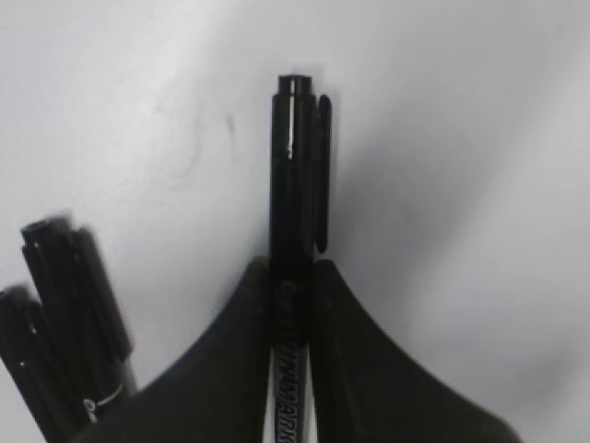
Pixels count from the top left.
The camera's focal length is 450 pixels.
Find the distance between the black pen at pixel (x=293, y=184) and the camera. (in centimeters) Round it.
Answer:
~10 cm
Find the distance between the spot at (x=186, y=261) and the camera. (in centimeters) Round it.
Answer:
~12 cm
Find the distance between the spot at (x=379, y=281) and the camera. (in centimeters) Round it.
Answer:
~12 cm
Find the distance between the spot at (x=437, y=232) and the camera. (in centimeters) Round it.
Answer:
~12 cm
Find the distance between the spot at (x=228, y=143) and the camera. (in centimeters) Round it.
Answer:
~11 cm
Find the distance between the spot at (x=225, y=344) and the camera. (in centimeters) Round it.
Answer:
~8 cm
